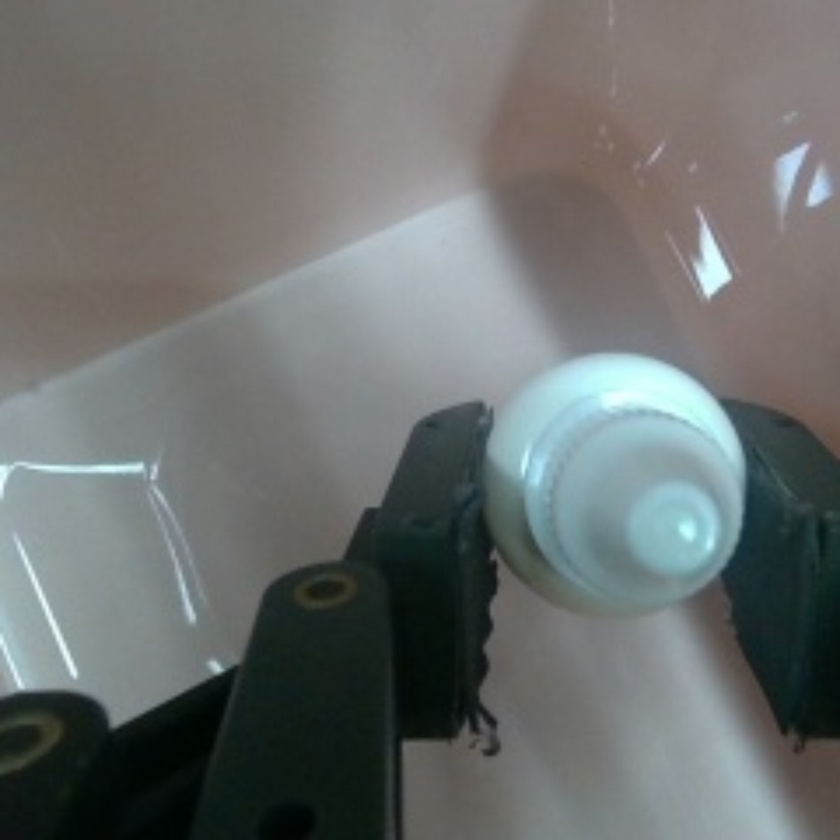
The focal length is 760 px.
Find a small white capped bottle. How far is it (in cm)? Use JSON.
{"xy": [621, 477], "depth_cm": 7.8}
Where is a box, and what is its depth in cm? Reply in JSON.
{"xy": [232, 334], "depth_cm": 14.6}
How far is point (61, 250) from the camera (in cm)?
10.9
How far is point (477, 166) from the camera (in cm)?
14.6
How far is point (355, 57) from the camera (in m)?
0.107
